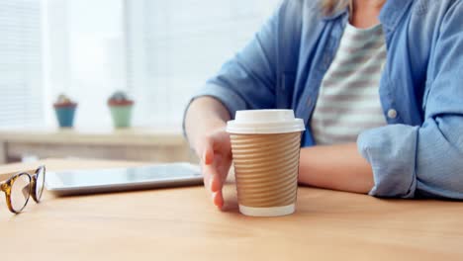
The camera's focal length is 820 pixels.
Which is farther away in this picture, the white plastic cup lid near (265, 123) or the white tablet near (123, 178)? The white tablet
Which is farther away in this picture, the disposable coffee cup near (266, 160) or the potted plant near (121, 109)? The potted plant
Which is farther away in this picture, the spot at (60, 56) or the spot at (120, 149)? The spot at (60, 56)
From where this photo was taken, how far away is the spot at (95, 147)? 7.4 feet
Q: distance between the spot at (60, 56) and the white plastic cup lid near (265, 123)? 6.2 feet
